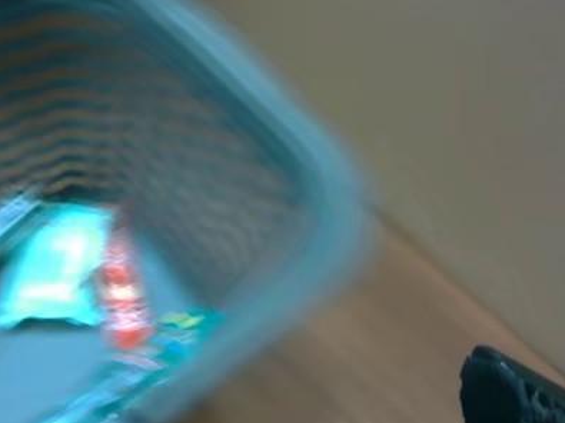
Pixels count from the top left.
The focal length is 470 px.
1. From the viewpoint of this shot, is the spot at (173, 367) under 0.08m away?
No
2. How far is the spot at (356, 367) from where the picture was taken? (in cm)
51.7cm
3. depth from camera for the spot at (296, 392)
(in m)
0.482m
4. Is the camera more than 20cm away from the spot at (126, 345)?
Yes
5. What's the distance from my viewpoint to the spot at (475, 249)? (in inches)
22.2in
